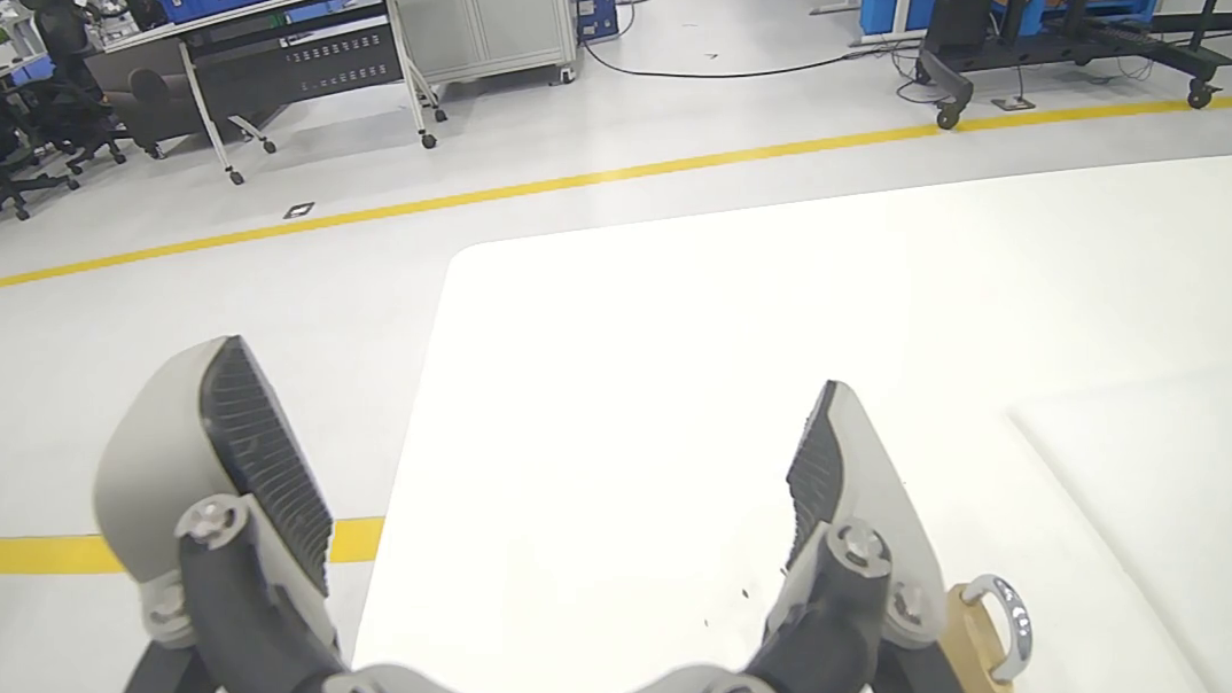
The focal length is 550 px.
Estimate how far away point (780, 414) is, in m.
0.347
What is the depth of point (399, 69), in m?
2.679
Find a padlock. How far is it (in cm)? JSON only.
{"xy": [985, 669], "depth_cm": 21.6}
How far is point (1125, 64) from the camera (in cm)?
215.3
